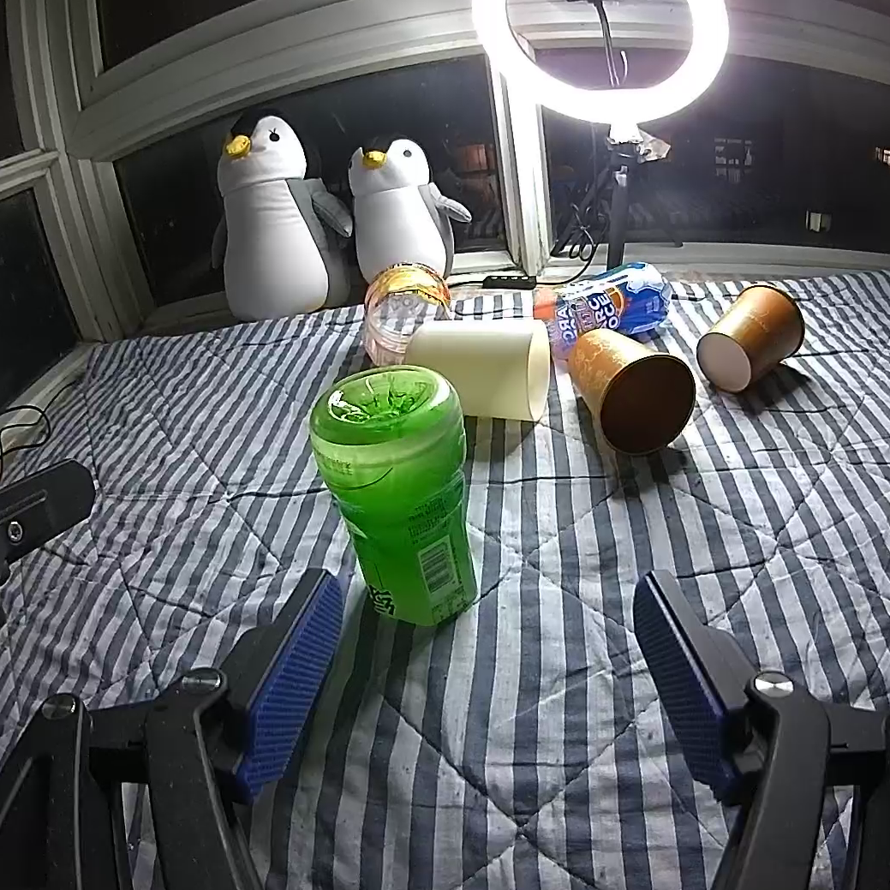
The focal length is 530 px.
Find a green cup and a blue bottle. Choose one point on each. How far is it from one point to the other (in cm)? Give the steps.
Green cup: pixel (403, 498), depth ≈ 21.2 cm
Blue bottle: pixel (612, 305), depth ≈ 44.9 cm
Difference in the image plane ≈ 20.4 cm
Depth difference = 44.9 - 21.2 = 23.7 cm
Straight-line distance = √(difference in the image plane² + depth difference²) = √(20.4² + 23.7²) = 31.3 cm
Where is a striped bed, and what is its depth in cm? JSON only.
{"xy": [869, 532], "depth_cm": 26.0}
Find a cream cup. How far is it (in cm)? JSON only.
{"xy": [484, 369], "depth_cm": 36.9}
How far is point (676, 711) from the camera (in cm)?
8.8
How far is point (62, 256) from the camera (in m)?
0.644
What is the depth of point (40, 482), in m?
0.109
